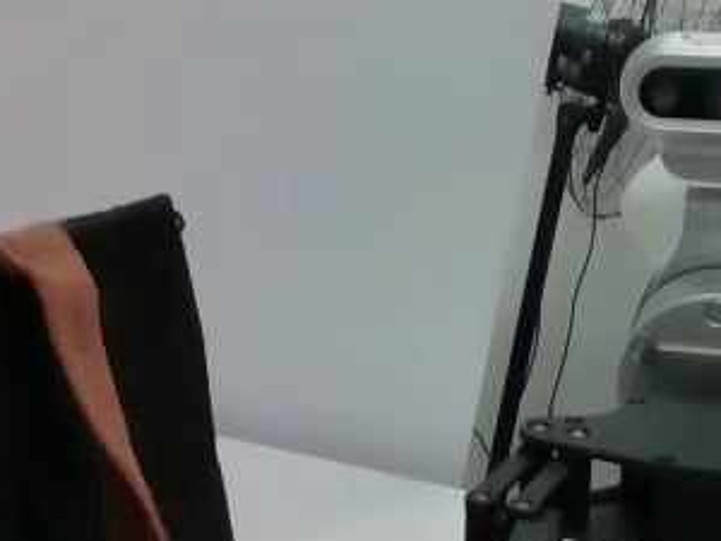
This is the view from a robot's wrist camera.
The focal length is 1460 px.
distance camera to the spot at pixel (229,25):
830 mm
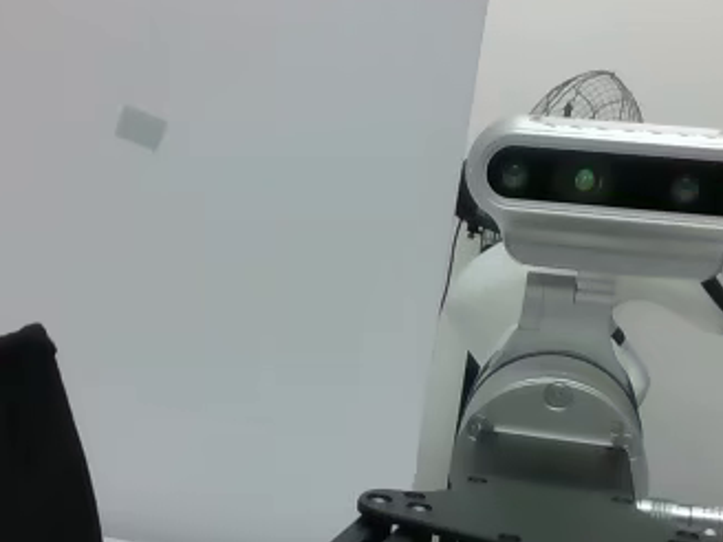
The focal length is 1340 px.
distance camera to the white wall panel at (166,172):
839 mm
